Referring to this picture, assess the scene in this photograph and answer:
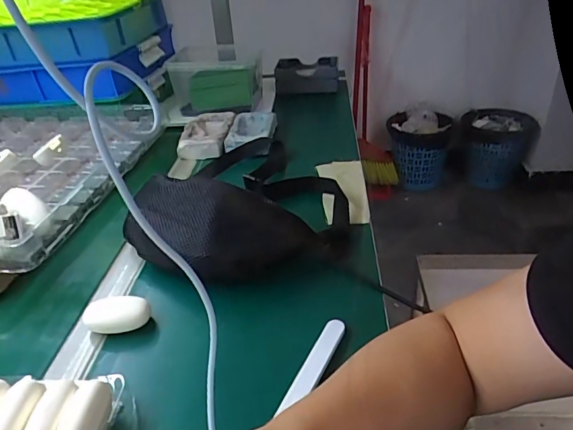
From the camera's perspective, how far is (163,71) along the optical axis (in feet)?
3.23

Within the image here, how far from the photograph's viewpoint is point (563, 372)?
30.3 cm

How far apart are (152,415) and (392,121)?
5.113 ft

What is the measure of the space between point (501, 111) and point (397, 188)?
1.591 ft

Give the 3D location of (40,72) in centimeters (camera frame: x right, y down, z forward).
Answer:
(-45.0, -26.1, 82.6)

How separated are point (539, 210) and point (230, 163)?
1.36 meters

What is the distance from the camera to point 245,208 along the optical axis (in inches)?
21.37

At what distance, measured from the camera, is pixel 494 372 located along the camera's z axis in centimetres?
33.8

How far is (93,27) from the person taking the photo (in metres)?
0.77

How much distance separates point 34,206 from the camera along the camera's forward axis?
21.65 inches

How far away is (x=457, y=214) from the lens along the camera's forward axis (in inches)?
68.25

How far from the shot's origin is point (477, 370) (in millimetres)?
348

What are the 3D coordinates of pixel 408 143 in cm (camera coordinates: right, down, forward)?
(46.7, -27.3, 172.0)

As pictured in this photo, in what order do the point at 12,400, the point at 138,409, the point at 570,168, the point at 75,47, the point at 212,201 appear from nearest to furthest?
1. the point at 12,400
2. the point at 138,409
3. the point at 212,201
4. the point at 75,47
5. the point at 570,168

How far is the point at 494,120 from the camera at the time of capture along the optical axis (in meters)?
1.70

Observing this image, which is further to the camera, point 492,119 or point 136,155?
point 492,119

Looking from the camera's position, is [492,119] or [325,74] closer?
[325,74]

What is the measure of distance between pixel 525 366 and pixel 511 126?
1.53 meters

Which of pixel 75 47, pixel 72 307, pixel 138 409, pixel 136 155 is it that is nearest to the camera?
pixel 138 409

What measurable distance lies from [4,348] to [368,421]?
1.684 feet

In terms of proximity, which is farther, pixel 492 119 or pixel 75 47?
pixel 492 119

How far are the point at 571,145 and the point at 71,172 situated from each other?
1605mm

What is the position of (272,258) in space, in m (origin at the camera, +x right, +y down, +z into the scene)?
(-0.017, 0.050, 0.524)
